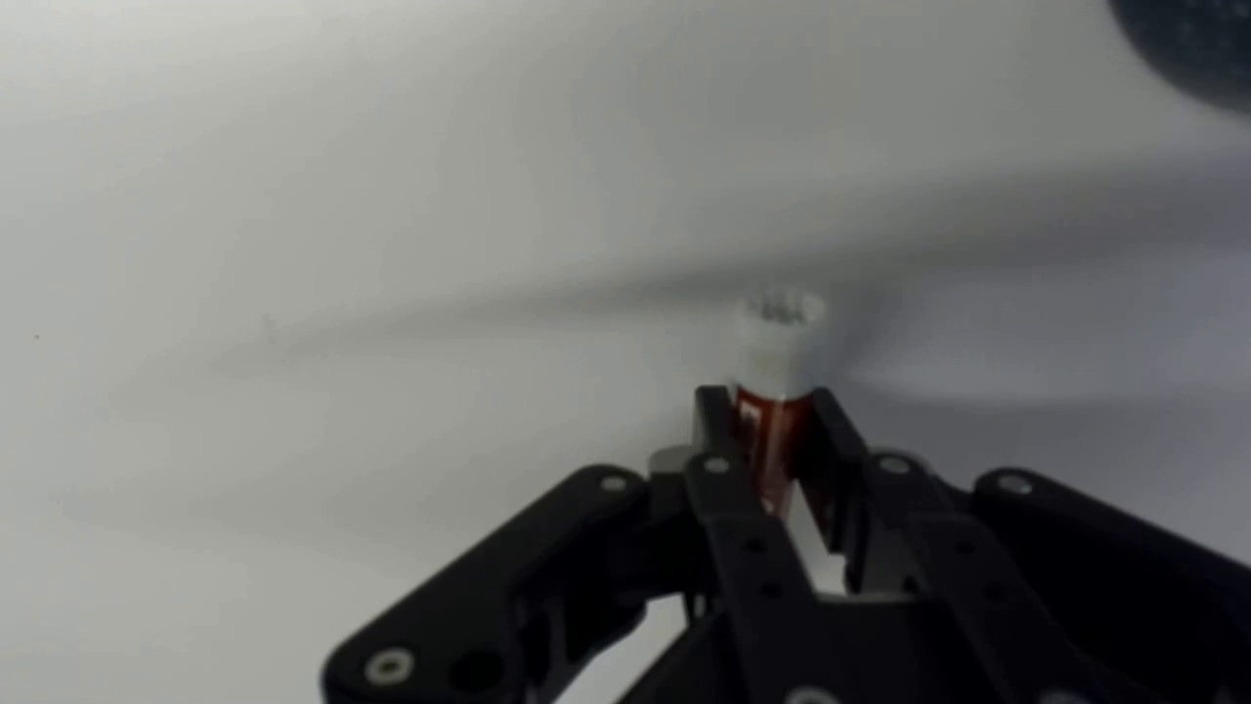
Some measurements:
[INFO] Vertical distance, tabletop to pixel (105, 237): 0 cm
